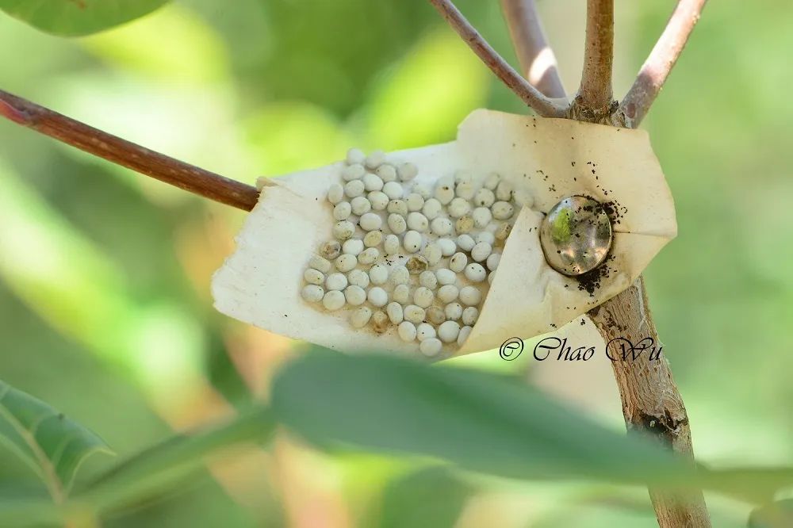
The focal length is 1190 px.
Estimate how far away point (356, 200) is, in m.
0.145
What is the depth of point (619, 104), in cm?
13.9
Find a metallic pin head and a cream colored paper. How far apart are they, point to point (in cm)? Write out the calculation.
Metallic pin head: pixel (576, 235), depth ≈ 14.0 cm
Cream colored paper: pixel (522, 259), depth ≈ 14.1 cm
Gap in the image plane ≈ 0.7 cm
Depth gap = 14.1 - 14.0 = 0.1 cm
Straight-line distance = sqrt(gap in the image plane^2 + depth gap^2) = sqrt(0.7^2 + 0.1^2) = 0.7 cm
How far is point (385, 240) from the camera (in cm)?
14.5
